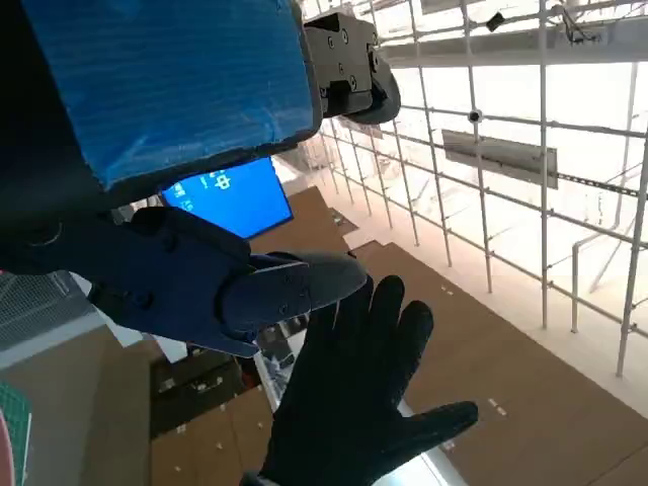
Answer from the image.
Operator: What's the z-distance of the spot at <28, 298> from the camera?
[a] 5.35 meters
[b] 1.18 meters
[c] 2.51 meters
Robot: b
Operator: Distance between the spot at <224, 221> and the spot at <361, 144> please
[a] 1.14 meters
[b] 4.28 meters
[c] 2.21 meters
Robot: b
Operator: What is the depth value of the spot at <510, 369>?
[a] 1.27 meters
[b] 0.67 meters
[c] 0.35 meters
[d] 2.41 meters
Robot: d
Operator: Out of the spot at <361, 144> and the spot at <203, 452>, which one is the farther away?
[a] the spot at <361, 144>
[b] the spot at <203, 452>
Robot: a
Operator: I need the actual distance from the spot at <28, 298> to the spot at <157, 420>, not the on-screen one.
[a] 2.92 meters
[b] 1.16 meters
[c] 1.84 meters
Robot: c
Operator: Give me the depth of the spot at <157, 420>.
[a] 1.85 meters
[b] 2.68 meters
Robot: b
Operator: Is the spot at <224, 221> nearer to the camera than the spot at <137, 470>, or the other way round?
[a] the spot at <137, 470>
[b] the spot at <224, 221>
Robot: b
